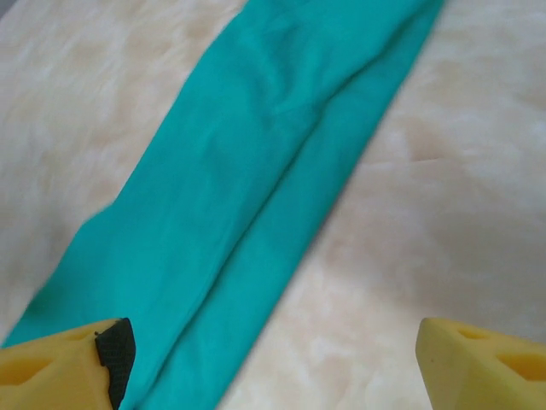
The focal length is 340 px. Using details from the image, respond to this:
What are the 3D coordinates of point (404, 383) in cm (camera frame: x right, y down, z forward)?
(7.2, 9.5, 18.1)

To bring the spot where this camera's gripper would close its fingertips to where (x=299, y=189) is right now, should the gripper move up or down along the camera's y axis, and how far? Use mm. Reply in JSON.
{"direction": "up", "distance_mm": 49}

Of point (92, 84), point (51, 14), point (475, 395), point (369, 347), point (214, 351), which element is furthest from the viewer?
point (51, 14)

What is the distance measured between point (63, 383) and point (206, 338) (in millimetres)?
160

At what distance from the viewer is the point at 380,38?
257 mm

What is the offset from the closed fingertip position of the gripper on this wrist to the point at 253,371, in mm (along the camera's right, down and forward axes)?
(-13, 64, 112)

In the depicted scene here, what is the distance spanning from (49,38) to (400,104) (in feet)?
1.444

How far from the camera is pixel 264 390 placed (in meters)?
0.199

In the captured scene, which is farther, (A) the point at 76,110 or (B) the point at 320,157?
(A) the point at 76,110

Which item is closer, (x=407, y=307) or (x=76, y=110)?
(x=407, y=307)

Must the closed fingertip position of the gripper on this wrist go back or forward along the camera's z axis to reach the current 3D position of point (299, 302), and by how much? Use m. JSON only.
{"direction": "forward", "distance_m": 0.119}

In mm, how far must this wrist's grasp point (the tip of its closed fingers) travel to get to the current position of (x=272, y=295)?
125

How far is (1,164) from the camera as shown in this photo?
35.3cm

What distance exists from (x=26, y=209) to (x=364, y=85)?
1.061ft

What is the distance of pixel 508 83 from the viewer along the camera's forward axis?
0.747 feet

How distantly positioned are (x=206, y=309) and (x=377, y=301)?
0.111m

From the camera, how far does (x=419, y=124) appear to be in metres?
0.235

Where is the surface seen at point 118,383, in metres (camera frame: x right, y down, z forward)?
(-0.040, 0.046, 0.086)

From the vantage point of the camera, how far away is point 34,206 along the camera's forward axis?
1.031 ft

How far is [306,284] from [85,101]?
306mm

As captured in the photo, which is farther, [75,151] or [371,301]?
[75,151]

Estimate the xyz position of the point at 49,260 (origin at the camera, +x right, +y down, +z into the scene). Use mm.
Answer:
(-192, 44, 284)

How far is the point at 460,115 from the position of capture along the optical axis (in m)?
0.229

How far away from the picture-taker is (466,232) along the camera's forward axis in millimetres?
200

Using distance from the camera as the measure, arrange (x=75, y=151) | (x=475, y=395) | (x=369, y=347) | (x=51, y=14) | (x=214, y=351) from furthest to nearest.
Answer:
1. (x=51, y=14)
2. (x=75, y=151)
3. (x=214, y=351)
4. (x=369, y=347)
5. (x=475, y=395)

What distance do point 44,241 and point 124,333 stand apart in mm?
260

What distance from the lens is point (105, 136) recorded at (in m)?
0.322
